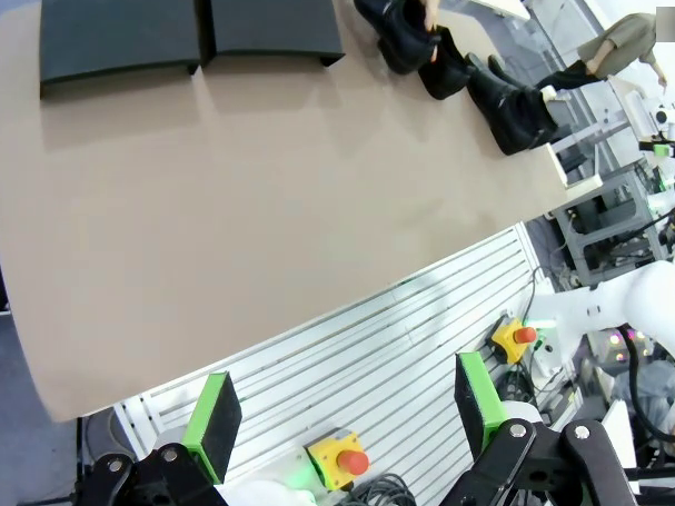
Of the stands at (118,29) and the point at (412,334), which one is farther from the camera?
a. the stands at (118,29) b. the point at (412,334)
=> b
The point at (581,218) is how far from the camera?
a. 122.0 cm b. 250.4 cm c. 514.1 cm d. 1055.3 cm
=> b
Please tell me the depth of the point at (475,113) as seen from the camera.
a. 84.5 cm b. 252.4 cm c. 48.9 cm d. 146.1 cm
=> a
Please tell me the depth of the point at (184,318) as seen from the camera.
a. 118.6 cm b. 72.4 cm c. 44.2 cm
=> c
